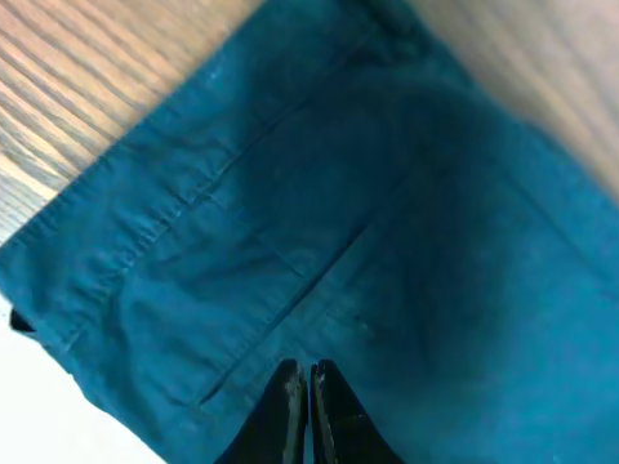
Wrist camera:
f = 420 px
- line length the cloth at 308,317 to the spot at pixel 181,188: 8.7 centimeters
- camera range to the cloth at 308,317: 20.9 centimeters
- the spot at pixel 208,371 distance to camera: 20.1 centimeters
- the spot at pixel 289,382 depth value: 7.9 centimeters
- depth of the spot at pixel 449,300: 22.7 centimeters
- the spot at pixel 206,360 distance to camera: 20.1 centimeters
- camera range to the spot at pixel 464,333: 23.1 centimeters
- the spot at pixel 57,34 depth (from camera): 17.8 centimeters
